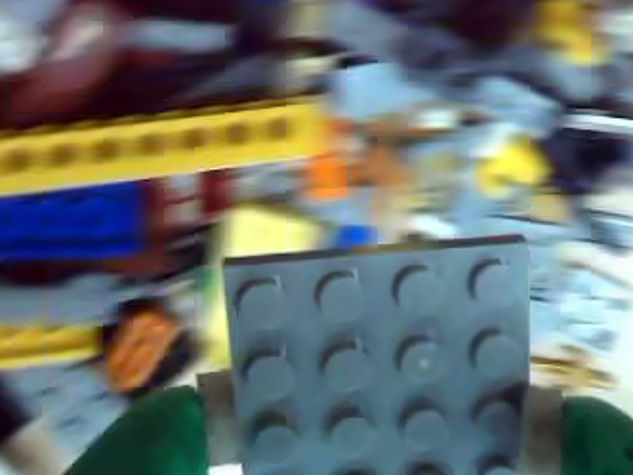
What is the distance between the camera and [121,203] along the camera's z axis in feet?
0.608

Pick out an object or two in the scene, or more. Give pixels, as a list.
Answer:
- grey plate (374, 384)
- long yellow beam (67, 159)

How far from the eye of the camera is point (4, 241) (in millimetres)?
192

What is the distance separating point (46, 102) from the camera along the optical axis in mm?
181

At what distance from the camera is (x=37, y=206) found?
0.188 metres
